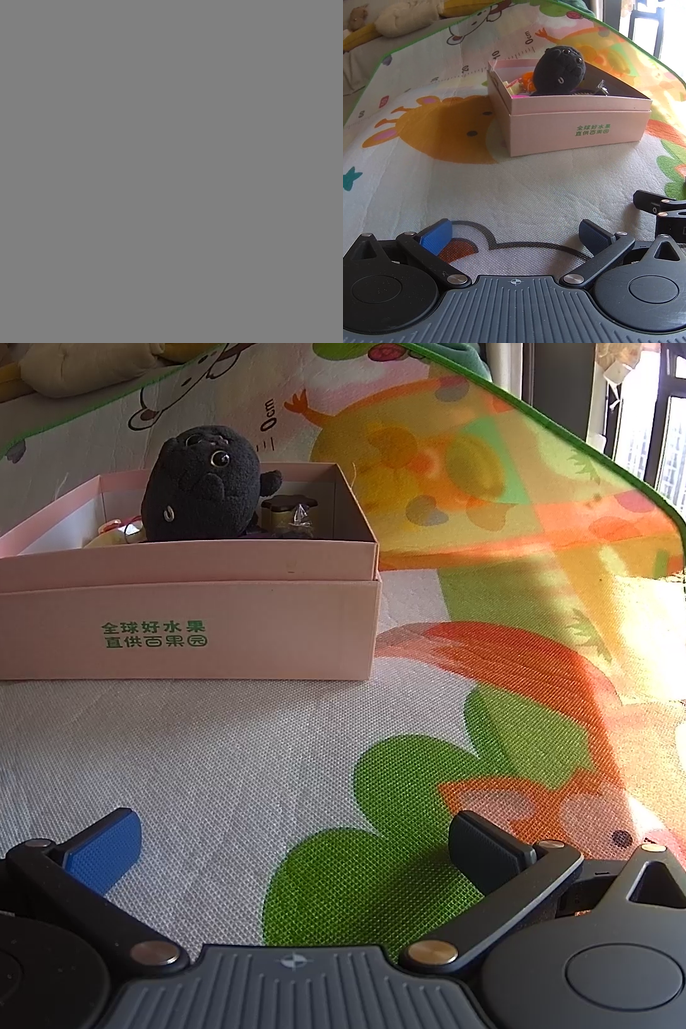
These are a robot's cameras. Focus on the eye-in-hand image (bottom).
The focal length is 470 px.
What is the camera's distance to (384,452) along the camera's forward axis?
0.409m

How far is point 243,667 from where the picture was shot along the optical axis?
0.693ft

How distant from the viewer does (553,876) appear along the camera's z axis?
0.255 ft

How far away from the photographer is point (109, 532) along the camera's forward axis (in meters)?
0.284

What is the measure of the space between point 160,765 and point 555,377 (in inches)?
43.03

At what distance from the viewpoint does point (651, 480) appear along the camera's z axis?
92.62 inches

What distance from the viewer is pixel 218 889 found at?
0.427ft

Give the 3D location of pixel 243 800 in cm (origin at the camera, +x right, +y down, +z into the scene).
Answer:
(-3.5, 4.0, 16.0)

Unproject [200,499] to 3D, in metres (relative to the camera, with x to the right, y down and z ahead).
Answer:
(-0.077, -0.105, 0.239)

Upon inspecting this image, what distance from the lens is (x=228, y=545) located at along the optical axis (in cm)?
17.9

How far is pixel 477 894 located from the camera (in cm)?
13.6

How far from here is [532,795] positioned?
0.560ft

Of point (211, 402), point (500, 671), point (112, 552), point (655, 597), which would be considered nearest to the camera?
point (112, 552)

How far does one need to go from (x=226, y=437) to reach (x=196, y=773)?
0.192 m

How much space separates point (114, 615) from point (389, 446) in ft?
1.079

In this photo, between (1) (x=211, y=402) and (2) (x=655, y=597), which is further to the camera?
(1) (x=211, y=402)

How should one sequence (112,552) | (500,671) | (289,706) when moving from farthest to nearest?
(500,671) → (289,706) → (112,552)

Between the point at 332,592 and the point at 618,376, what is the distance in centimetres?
153.0

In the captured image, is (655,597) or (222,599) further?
(655,597)

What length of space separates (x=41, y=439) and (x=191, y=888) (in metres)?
0.856

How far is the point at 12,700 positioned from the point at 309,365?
48.0 cm

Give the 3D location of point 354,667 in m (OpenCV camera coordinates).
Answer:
(0.005, -0.009, 0.217)
